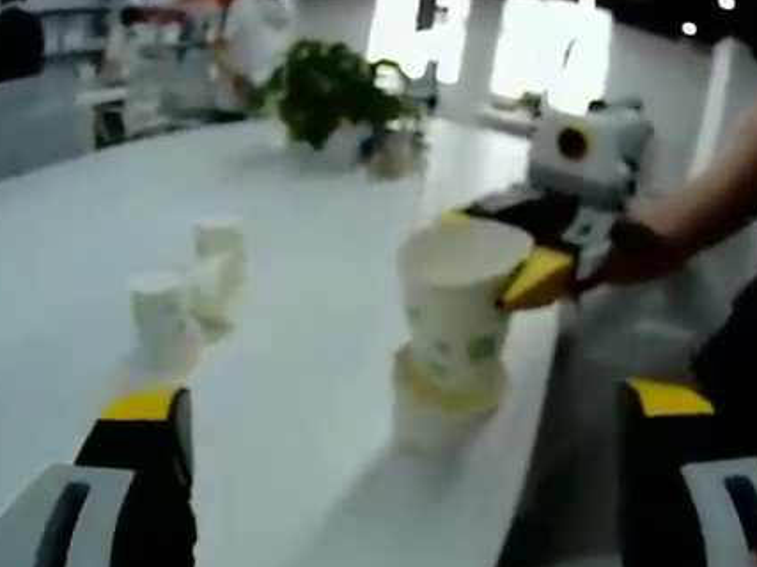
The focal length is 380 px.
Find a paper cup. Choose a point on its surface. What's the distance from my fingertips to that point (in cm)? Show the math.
Where the fingertips would meet: pixel (388, 376), depth ~ 12.4 cm
Paper cup: pixel (456, 264), depth ~ 18.2 cm
Ahead = object depth - fingertip depth = 18.2 - 12.4 = 5.8 cm
Right of the fingertips ~ 3.2 cm
Down from the fingertips ~ -3.4 cm
Straight-line distance = sqrt(ahead**2 + right**2 + down**2) = sqrt(5.8**2 + 3.2**2 + (-3.4)**2) = 7.4 cm
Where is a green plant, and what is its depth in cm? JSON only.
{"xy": [323, 91], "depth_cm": 73.8}
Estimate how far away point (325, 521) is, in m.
0.189
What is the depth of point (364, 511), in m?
0.202
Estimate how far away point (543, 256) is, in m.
0.193
